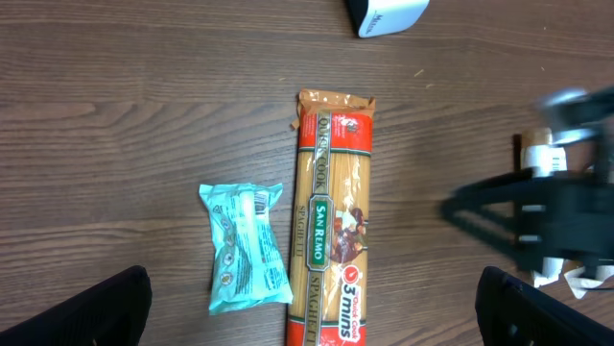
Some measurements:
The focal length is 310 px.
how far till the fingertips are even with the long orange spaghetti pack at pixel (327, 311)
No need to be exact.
Around 0.15 metres forward.
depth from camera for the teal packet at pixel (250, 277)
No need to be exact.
0.31 metres, roughly.
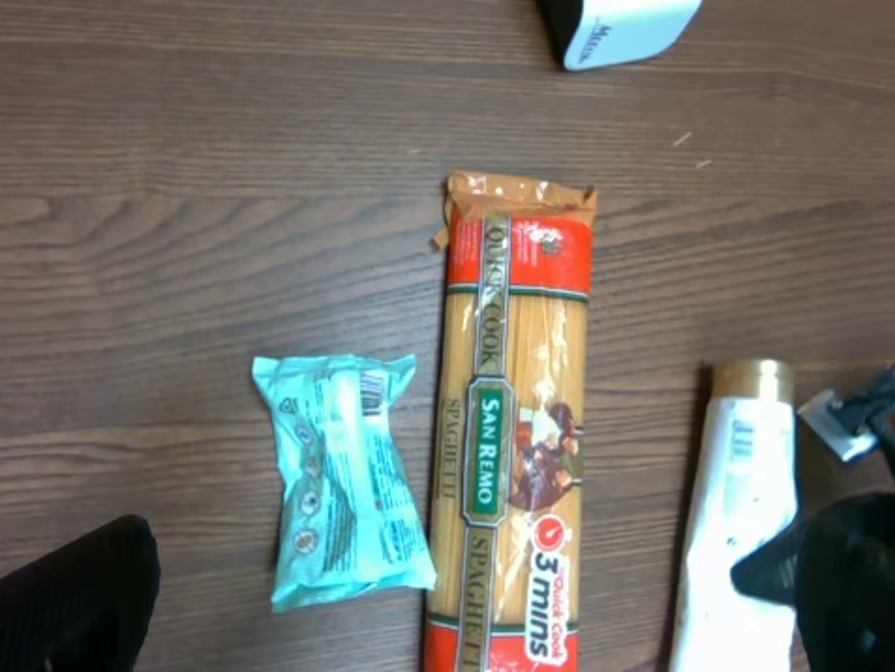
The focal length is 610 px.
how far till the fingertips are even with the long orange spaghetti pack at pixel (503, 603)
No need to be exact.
Around 0.15 metres forward.
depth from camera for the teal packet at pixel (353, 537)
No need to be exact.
0.31 metres, roughly.
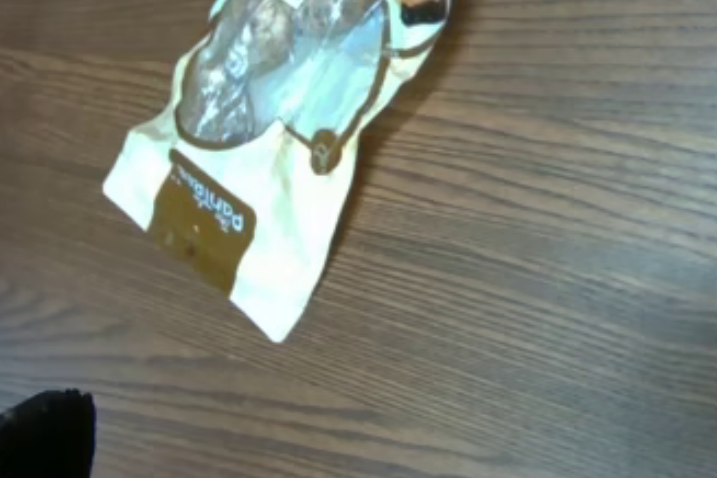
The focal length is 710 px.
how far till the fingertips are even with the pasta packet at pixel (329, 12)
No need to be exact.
Around 0.29 metres forward.
